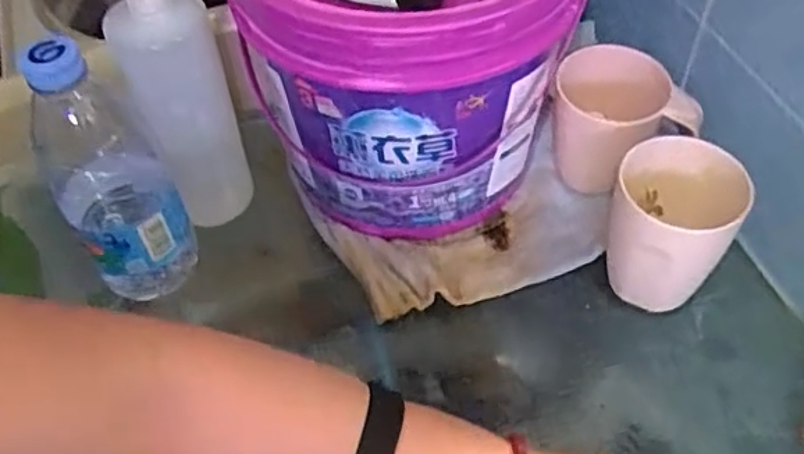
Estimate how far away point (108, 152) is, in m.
0.462
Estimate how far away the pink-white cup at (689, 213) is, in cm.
50.7
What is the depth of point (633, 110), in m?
0.526
